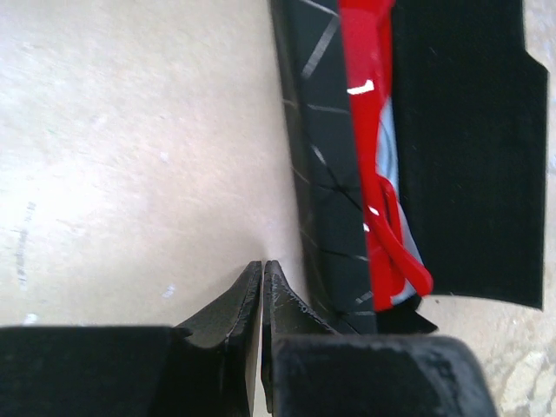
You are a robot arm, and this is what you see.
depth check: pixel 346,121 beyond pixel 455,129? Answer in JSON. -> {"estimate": false}
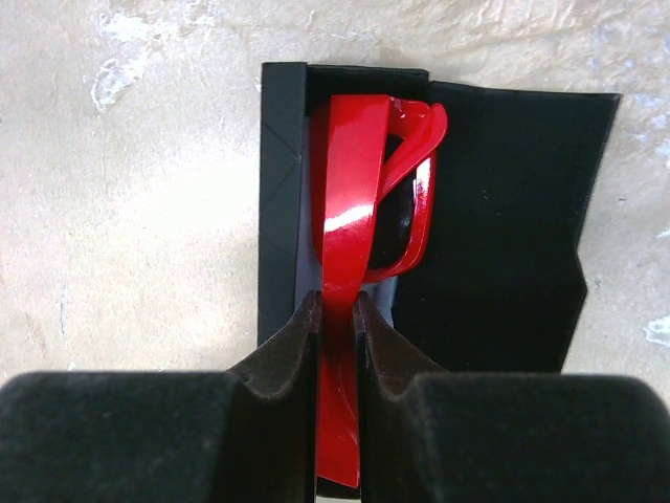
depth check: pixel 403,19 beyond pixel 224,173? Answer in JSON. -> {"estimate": false}
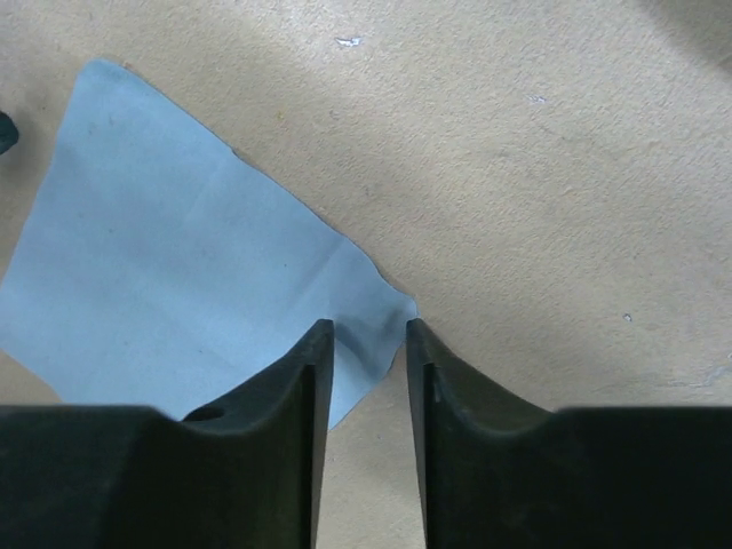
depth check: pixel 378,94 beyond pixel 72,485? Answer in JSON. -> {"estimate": true}
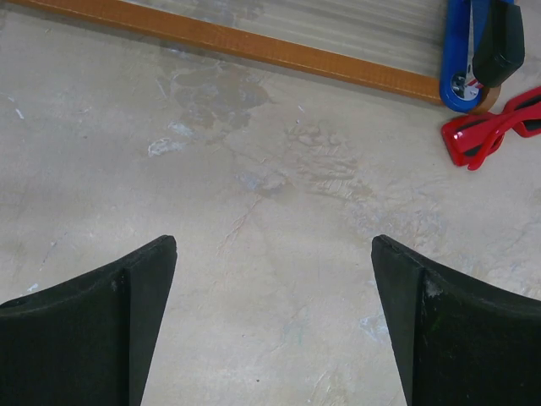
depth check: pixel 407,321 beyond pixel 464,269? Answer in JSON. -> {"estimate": false}
